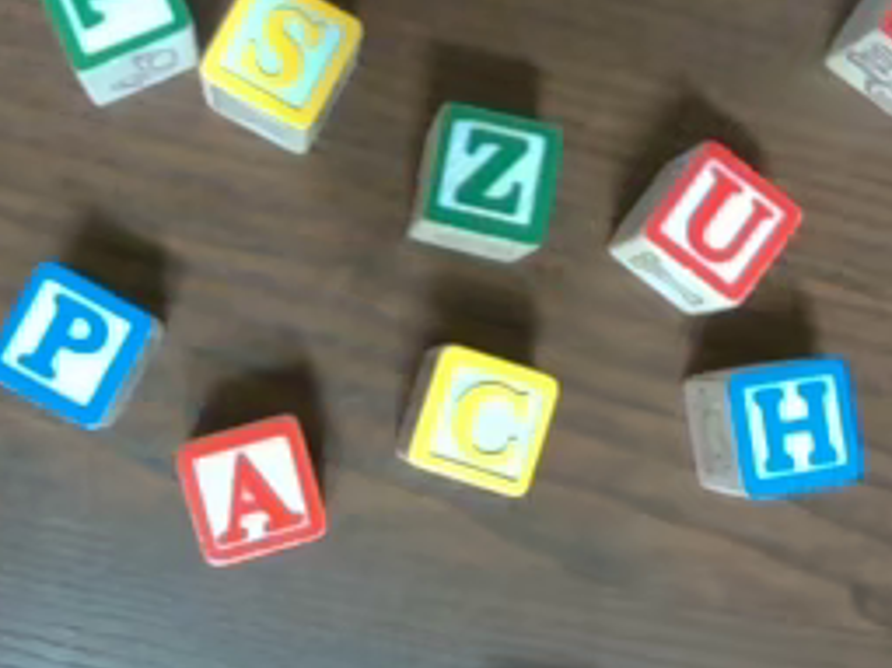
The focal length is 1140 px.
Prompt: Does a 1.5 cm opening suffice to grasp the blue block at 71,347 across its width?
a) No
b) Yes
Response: a

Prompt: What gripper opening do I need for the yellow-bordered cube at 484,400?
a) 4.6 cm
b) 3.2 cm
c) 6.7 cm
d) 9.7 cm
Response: b

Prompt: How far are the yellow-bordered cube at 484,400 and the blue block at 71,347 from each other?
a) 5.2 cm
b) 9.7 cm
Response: b

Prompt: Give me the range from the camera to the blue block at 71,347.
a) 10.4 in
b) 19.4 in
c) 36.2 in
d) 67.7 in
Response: a

